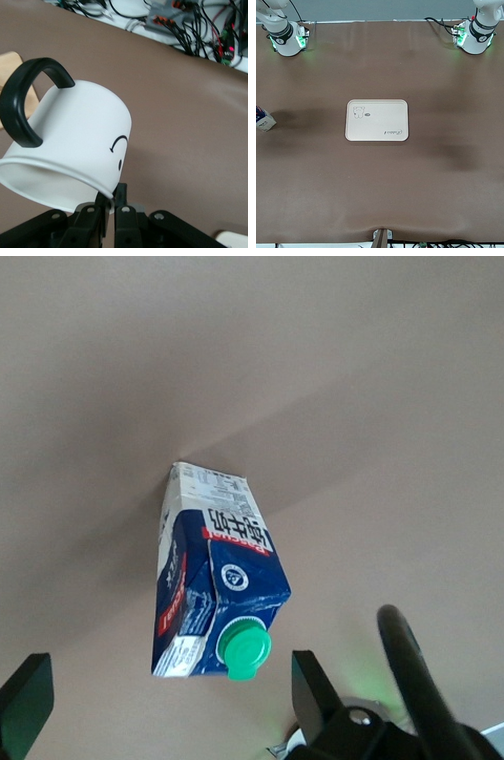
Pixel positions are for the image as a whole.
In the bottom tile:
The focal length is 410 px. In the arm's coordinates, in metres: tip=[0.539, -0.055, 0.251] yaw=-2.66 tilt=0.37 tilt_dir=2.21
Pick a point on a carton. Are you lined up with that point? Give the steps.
Carton: pixel (216, 570)
Where the gripper would land: (167, 448)
Offset right in the image ≈ 0.027 m
Offset up in the image ≈ -0.017 m
Image right, in the arm's axes = (cos(yaw), sin(yaw)) = (cos(-2.66), sin(-2.66)) = (-0.886, -0.463)
Image up, in the arm's axes = (-sin(yaw), cos(yaw)) = (0.463, -0.886)
Move = offset right × image right + offset up × image up = 0.027 × (-0.886, -0.463) + (-0.017) × (0.463, -0.886) = (-0.032, 0.003) m
Target = tip + move = (0.539, -0.055) + (-0.032, 0.003) = (0.507, -0.052) m
Length of the move = √((-0.032)² + 0.003²) = 0.032 m
Lined up (within 0.02 m)? 0.032 ≥ 0.02, so no
